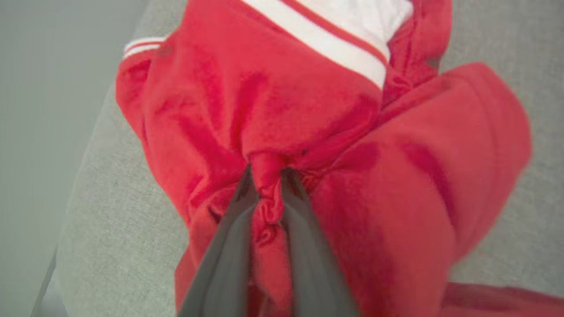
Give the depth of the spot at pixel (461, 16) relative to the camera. 14.1 cm.
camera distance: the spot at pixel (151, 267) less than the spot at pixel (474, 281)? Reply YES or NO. NO.
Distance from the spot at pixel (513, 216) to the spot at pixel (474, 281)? 4.5 cm.
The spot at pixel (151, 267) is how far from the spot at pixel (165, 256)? 1.8 cm.
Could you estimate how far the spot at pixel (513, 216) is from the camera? 11.9 cm.
